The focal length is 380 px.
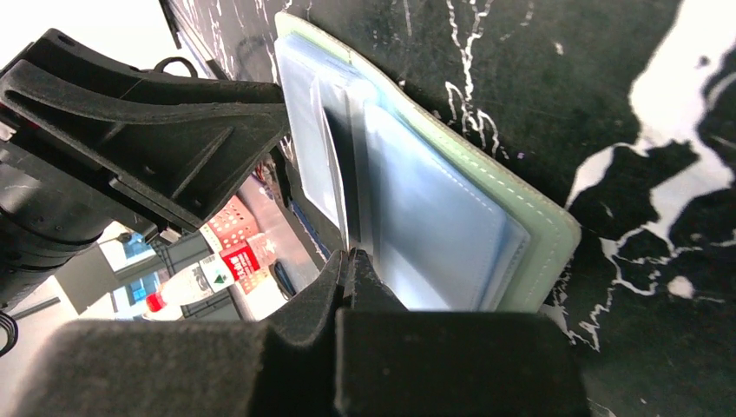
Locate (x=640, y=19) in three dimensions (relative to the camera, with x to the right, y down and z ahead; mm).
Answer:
(43, -30, 59)

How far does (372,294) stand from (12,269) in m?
0.21

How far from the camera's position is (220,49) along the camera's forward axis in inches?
13.74

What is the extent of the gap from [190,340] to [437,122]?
9.2 cm

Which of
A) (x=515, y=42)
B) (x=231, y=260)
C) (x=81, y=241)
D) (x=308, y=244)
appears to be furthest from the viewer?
(x=231, y=260)

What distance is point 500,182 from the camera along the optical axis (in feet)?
0.31

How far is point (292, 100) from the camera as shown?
0.18 m

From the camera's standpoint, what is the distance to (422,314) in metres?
0.03

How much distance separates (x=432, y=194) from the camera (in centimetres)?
11.2

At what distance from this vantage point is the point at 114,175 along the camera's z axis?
179 mm

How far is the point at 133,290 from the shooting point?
271.6cm

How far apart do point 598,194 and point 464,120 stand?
40 mm

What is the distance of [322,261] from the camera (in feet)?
1.12

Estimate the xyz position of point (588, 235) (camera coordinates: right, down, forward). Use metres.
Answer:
(0.050, 0.005, 0.084)

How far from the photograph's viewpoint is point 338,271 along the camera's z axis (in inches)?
4.48

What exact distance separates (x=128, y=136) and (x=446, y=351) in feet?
0.64

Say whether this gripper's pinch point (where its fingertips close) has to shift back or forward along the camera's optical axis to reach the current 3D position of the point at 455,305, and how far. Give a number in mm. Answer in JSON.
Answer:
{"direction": "back", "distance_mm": 25}

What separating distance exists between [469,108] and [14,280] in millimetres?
241

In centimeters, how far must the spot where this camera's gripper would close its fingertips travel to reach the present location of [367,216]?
1.9

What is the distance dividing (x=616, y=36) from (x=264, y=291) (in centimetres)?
90.3

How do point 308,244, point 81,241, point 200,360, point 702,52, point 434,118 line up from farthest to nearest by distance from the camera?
1. point 308,244
2. point 81,241
3. point 434,118
4. point 702,52
5. point 200,360

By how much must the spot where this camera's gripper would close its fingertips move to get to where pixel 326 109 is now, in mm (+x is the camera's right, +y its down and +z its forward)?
(-9, -59, 2)

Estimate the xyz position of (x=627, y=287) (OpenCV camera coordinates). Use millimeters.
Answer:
(56, 16, 81)

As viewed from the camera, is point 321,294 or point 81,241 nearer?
point 321,294

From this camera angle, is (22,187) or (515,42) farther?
(22,187)

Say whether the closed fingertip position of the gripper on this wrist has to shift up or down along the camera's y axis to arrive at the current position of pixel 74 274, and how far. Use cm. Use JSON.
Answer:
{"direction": "down", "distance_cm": 12.8}

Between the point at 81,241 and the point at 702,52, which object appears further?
the point at 81,241
